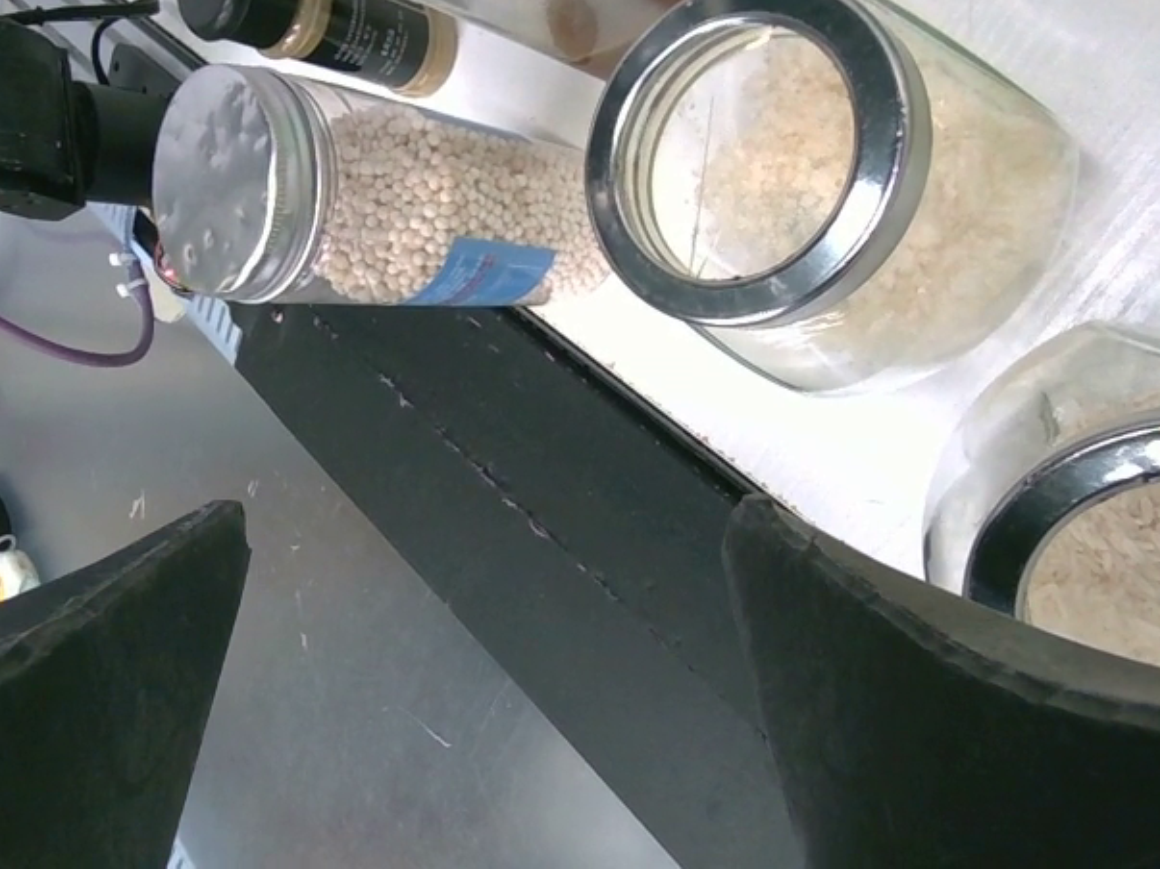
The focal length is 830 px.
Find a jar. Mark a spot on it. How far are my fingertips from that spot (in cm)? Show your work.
Where the fingertips would meet: pixel (486, 514), depth ~ 14.9 cm
Jar: pixel (868, 162), depth ~ 14.8 cm
Ahead = object depth - fingertip depth = 14.8 - 14.9 = -0.1 cm
Right of the fingertips ~ 6.8 cm
Down from the fingertips ~ -6.3 cm
Distance = sqrt(ahead**2 + right**2 + down**2) = sqrt((-0.1)**2 + 6.8**2 + (-6.3)**2) = 9.3 cm
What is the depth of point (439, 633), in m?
0.383
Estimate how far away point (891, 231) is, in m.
0.151
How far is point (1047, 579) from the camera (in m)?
0.204
